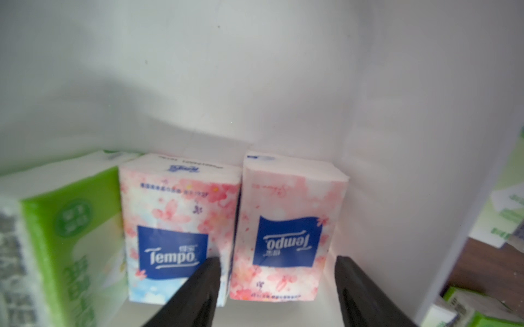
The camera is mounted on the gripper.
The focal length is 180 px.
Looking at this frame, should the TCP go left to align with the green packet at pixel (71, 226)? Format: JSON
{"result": true}
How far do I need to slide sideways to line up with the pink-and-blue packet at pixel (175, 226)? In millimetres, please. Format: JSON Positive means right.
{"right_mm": -46}
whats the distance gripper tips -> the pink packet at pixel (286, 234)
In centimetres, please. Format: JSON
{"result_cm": 2.1}
